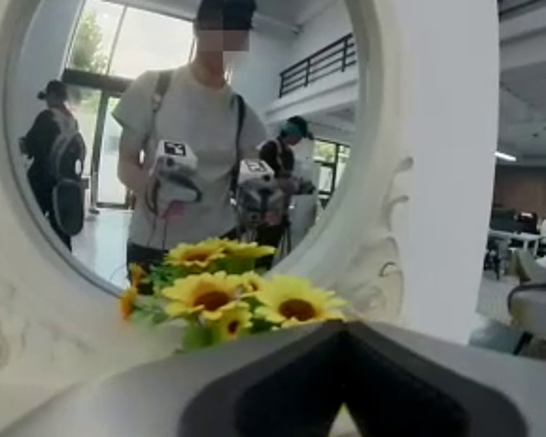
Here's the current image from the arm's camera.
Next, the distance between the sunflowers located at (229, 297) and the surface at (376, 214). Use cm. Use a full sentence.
The distance separating the sunflowers located at (229, 297) and the surface at (376, 214) is roughly 23 cm.

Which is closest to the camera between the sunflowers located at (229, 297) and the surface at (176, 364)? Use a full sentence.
Of the sunflowers located at (229, 297) and the surface at (176, 364), the lower depth value goes to the surface at (176, 364).

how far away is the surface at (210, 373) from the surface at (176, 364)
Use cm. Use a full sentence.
The vector from the surface at (176, 364) to the surface at (210, 373) has a length of 1 cm.

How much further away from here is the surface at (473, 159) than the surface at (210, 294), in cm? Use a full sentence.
The additional distance from the camera to the surface at (473, 159), beyond the surface at (210, 294), is 20 cm.

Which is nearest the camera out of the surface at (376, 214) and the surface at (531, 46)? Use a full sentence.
Out of the surface at (376, 214) and the surface at (531, 46), closest to the camera is the surface at (376, 214).

